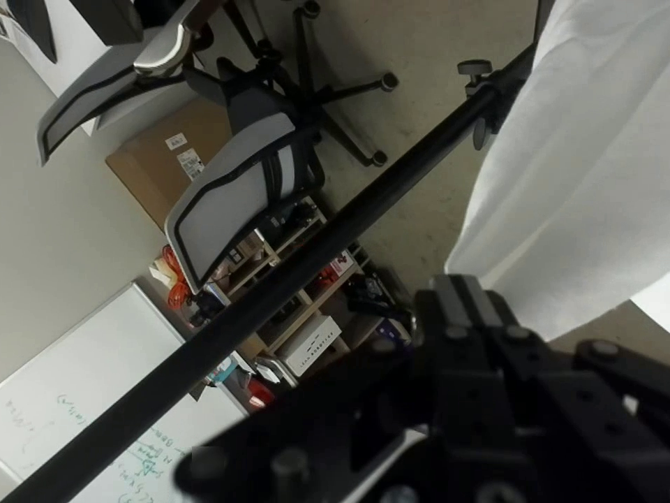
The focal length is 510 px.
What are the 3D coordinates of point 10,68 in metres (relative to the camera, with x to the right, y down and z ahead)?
(-1.277, -0.721, 2.082)

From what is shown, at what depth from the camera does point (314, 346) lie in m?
3.941

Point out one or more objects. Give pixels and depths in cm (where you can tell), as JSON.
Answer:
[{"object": "cloth", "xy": [618, 161]}, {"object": "pole", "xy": [303, 258], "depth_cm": 40.1}]

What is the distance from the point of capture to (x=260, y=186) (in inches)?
70.29

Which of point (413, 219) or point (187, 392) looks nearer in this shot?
point (187, 392)

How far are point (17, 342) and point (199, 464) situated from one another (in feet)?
7.885

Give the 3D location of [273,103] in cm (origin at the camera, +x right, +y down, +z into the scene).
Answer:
(-20.4, -49.8, 172.8)

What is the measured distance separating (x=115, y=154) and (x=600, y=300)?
235.2 centimetres

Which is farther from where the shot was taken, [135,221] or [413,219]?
[413,219]

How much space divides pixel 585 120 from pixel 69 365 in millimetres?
2405

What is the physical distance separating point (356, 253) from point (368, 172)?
1127 mm

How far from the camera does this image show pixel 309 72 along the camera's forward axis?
2308 millimetres

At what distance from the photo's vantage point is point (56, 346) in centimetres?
218.6

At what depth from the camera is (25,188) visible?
2.114m

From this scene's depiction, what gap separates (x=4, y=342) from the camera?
6.856 feet

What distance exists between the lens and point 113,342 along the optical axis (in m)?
2.289

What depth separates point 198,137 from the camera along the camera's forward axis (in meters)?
2.467

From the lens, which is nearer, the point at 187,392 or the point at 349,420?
the point at 349,420
